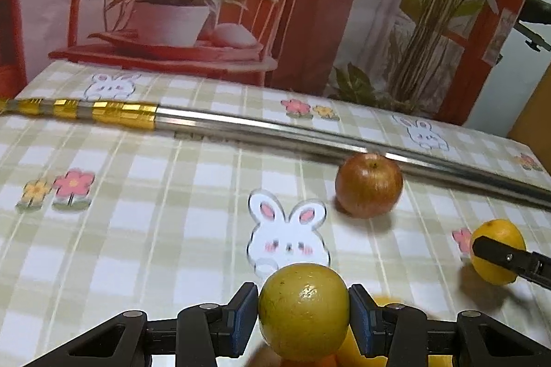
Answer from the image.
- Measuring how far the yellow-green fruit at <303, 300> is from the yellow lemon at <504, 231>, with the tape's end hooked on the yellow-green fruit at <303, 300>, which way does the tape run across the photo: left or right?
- right
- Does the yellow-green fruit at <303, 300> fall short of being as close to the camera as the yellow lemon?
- no
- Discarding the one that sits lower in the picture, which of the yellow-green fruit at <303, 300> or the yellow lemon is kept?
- the yellow lemon
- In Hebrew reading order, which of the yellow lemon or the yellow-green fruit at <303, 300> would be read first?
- the yellow lemon
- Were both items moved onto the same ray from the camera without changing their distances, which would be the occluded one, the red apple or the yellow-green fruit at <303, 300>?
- the red apple
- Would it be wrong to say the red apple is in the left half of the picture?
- yes
